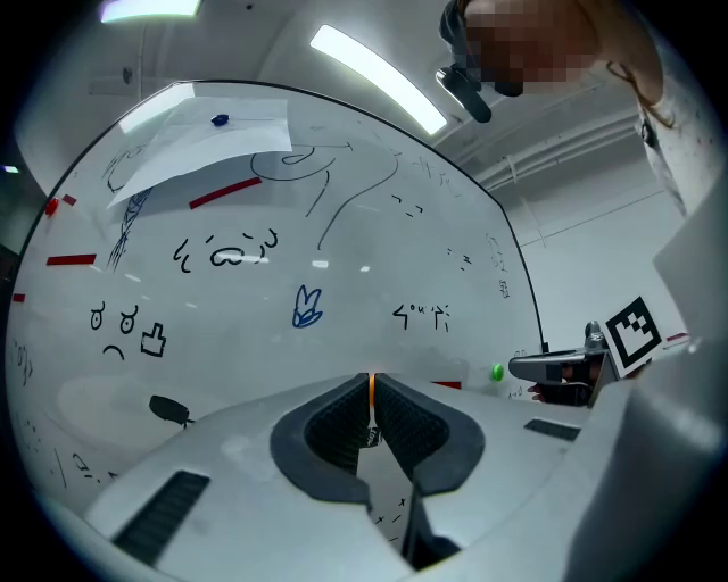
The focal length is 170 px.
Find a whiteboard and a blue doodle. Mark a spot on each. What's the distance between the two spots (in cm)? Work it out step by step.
Whiteboard: pixel (345, 254), depth ≈ 17.4 cm
Blue doodle: pixel (307, 316), depth ≈ 14.0 cm
Difference across the image ≈ 6.6 cm
Depth difference = 17.4 − 14.0 = 3.4 cm
Total distance = √(difference across the image² + depth difference²) = √(6.6² + 3.4²) = 7.4 cm
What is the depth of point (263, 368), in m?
0.113
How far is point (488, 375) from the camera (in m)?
0.220
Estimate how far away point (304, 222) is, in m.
0.165
